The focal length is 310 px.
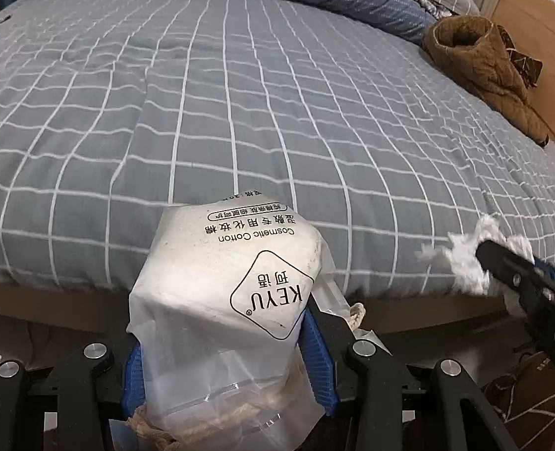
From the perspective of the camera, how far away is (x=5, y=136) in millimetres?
189

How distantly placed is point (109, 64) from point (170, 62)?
8.1 cm

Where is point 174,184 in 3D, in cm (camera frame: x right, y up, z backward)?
(-7.7, 3.1, -21.9)

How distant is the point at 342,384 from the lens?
0.070 m

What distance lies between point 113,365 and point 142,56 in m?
0.400

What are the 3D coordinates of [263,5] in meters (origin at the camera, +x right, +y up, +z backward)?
(-0.012, 0.620, -0.701)

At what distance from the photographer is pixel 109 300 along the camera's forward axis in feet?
0.884

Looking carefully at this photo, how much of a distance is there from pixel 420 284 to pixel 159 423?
0.267 metres

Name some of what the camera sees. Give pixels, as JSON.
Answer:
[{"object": "tissue", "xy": [469, 256]}, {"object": "clear plastic cosmetic cotton bag", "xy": [231, 306]}]

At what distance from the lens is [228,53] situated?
386 millimetres

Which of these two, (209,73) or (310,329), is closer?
(310,329)

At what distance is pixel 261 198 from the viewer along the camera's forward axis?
0.121 m

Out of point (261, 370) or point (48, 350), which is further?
point (48, 350)

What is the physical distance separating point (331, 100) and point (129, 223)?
11.66 inches

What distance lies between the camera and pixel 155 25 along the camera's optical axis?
427 millimetres

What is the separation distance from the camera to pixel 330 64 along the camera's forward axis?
0.466 m

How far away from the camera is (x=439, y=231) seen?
0.281m

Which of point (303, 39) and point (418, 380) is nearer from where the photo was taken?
point (418, 380)
